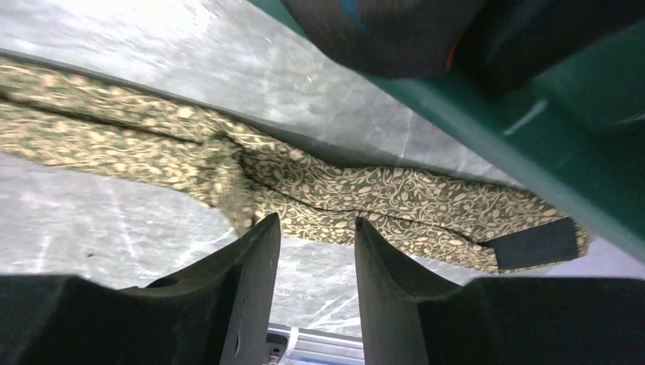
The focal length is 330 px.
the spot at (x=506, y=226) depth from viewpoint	21.2cm.
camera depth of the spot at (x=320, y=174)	18.2cm.
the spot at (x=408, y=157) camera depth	17.9cm.
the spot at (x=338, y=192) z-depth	19.2cm.
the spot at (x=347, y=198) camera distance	19.5cm.
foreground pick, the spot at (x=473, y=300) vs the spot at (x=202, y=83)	The spot at (x=473, y=300).
